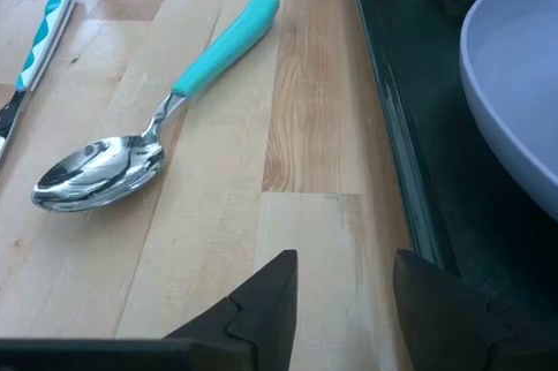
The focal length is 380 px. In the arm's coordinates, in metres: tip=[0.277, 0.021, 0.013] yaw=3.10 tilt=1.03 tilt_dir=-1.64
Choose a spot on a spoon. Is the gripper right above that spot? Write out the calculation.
Spoon: at (115, 164)
Where the gripper would land: (334, 307)
Error right in the picture ≈ -0.089 m
Error up in the picture ≈ 0.052 m
Picture right, in the arm's axes = (cos(yaw), sin(yaw)) = (cos(3.10), sin(3.10)) = (-0.999, 0.042)
Picture up, in the arm's axes = (-sin(yaw), cos(yaw)) = (-0.042, -0.999)
Move = error right × picture right + error up × picture up = -0.089 × (-0.999, 0.042) + 0.052 × (-0.042, -0.999) = (0.087, -0.056) m
Target = tip + move = (0.277, 0.021) + (0.087, -0.056) = (0.364, -0.035) m
Distance to move = √(0.087² + (-0.056)²) = 0.103 m
Lined up (within 0.02 m)? 0.103 ≥ 0.02, so no
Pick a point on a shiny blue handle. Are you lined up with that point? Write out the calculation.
Shiny blue handle: at (246, 30)
Where the gripper would land: (334, 307)
Error right in the picture ≈ -0.049 m
Error up in the picture ≈ 0.171 m
Picture right, in the arm's axes = (cos(yaw), sin(yaw)) = (cos(3.10), sin(3.10)) = (-0.999, 0.042)
Picture up, in the arm's axes = (-sin(yaw), cos(yaw)) = (-0.042, -0.999)
Move = error right × picture right + error up × picture up = -0.049 × (-0.999, 0.042) + 0.171 × (-0.042, -0.999) = (0.042, -0.173) m
Target = tip + move = (0.277, 0.021) + (0.042, -0.173) = (0.319, -0.152) m
Distance to move = √(0.042² + (-0.173)²) = 0.178 m
Lined up (within 0.02 m)? 0.178 ≥ 0.02, so no
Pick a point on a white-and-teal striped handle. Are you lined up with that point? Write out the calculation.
White-and-teal striped handle: at (59, 7)
Where the gripper would land: (334, 307)
Error right in the picture ≈ -0.174 m
Error up in the picture ≈ 0.196 m
Picture right, in the arm's axes = (cos(yaw), sin(yaw)) = (cos(3.10), sin(3.10)) = (-0.999, 0.042)
Picture up, in the arm's axes = (-sin(yaw), cos(yaw)) = (-0.042, -0.999)
Move = error right × picture right + error up × picture up = -0.174 × (-0.999, 0.042) + 0.196 × (-0.042, -0.999) = (0.166, -0.203) m
Target = tip + move = (0.277, 0.021) + (0.166, -0.203) = (0.443, -0.182) m
Distance to move = √(0.166² + (-0.203)²) = 0.262 m
Lined up (within 0.02 m)? 0.262 ≥ 0.02, so no
